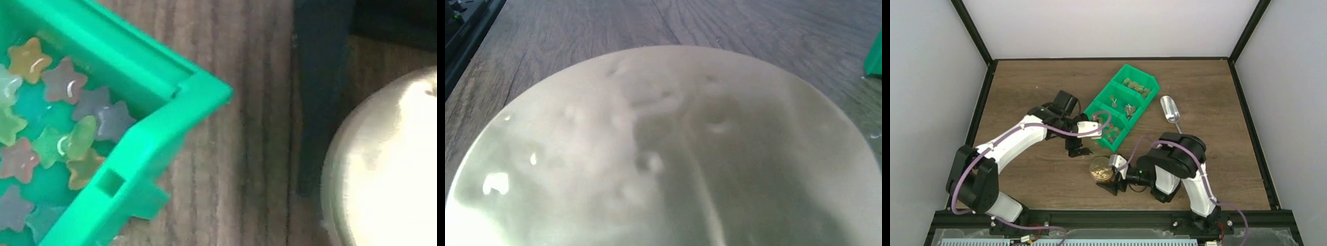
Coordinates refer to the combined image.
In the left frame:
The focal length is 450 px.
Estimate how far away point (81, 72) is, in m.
0.216
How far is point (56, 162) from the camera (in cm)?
21.1
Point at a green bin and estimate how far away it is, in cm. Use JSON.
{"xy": [158, 142], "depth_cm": 13.5}
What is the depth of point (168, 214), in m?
0.207
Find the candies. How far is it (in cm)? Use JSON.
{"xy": [21, 154], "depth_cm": 21.3}
